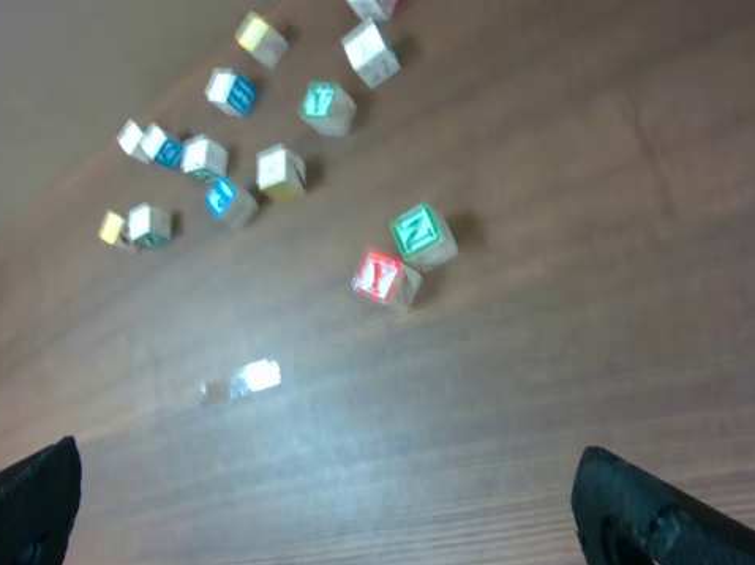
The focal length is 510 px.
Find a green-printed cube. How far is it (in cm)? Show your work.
Location: (420, 231)
Edge pixels: (409, 210), (437, 265)
Apparent size = sqrt((437 - 409)**2 + (265 - 210)**2) = 62 px
Actual size ~ 4.2 cm
Distance = focal length * actual size / apparent size = 510 * 4.2 / 62 = 34.5 cm
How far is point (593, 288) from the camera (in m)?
0.298
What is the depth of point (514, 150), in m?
0.347
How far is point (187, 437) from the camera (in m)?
0.459
